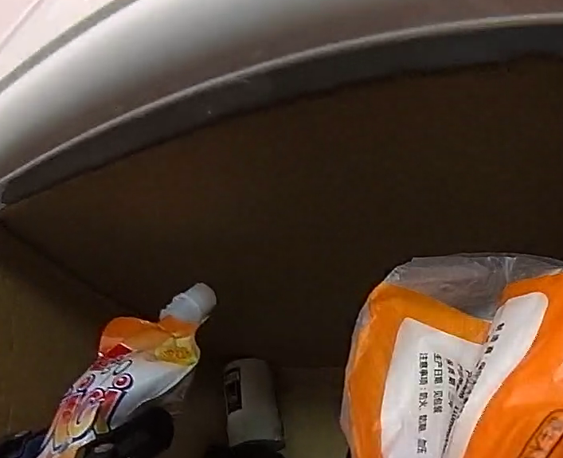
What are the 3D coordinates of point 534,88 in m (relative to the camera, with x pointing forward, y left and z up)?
(0.159, -0.088, 0.057)

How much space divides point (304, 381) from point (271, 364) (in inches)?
1.25

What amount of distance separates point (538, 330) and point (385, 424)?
0.115ft

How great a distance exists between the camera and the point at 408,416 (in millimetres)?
87

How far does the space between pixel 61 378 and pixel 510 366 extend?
25.8 cm

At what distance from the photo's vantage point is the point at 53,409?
0.248 metres

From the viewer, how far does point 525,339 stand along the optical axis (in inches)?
3.13

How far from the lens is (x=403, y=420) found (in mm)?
87

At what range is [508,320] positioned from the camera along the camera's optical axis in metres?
0.086

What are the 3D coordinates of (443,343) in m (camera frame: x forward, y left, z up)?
(0.095, -0.034, -0.024)

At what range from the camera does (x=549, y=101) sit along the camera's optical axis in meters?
0.162

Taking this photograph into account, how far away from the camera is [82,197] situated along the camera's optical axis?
0.244 metres

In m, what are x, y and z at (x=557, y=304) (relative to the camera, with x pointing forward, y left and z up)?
(0.081, -0.052, -0.013)

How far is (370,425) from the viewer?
0.291 ft

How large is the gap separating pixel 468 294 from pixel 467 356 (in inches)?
0.82

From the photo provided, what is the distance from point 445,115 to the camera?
7.15 inches

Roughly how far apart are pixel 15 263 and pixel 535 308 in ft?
0.866

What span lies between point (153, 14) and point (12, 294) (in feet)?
0.554
